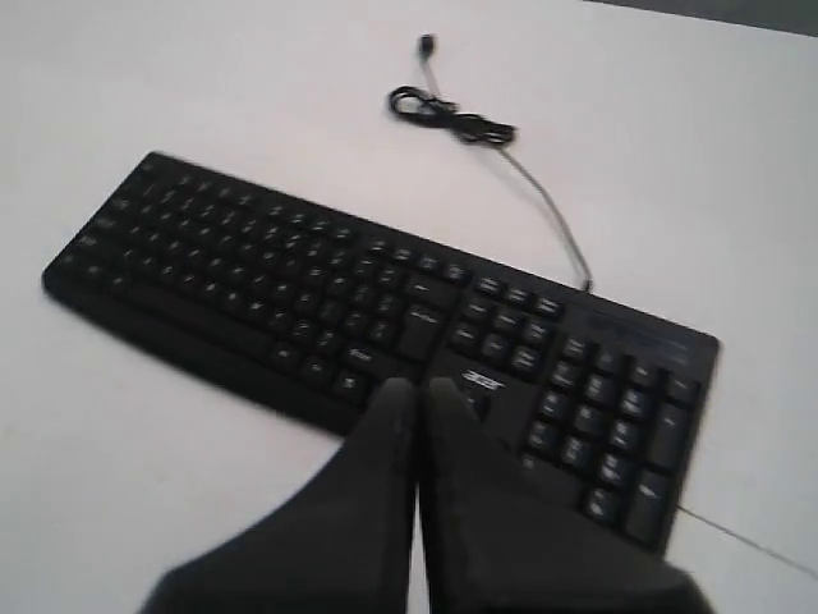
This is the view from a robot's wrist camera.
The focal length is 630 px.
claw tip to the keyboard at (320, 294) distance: 0.297 m
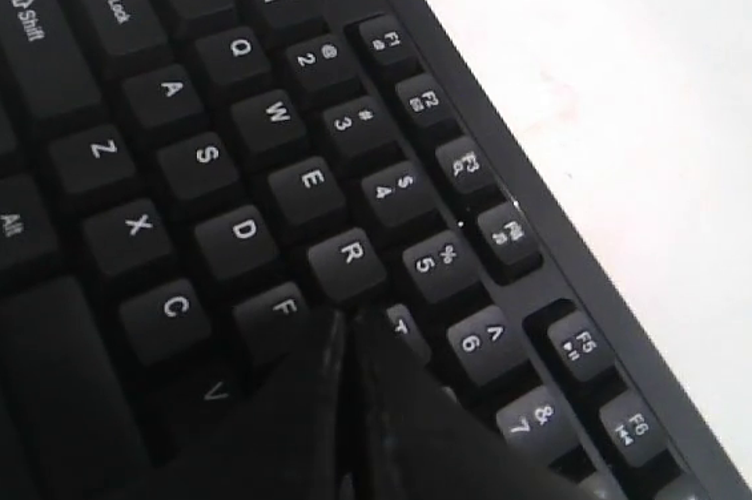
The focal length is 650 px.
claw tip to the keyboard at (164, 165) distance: 0.061 m
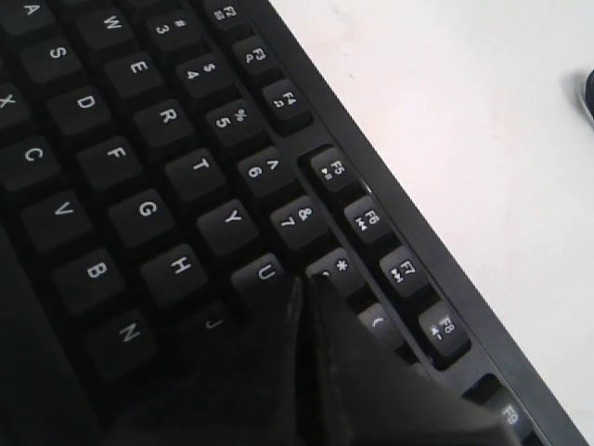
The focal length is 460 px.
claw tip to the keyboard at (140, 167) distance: 0.065 m
